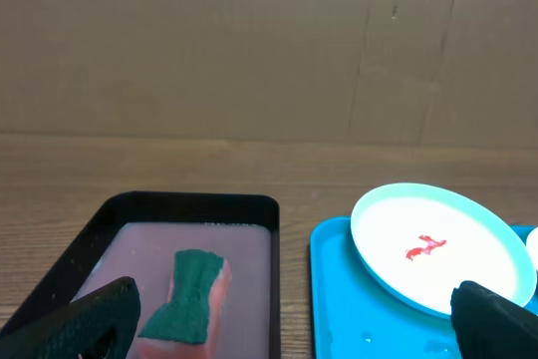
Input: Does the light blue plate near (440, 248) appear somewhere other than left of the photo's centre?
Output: yes
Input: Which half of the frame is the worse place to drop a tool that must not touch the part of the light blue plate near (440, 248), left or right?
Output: right
